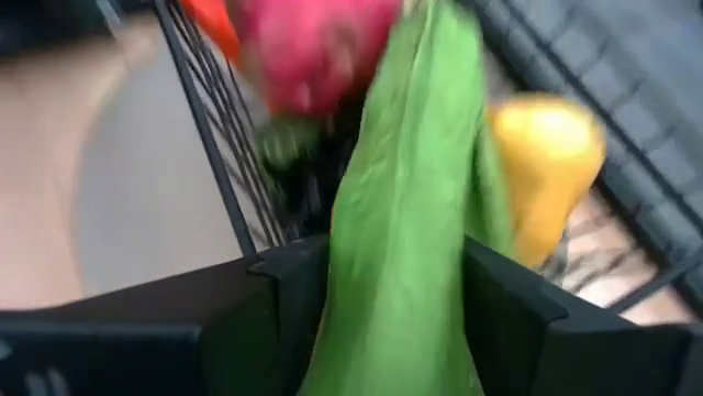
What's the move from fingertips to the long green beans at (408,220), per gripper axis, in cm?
right: 0.6, up: 1.3, back: 0.1
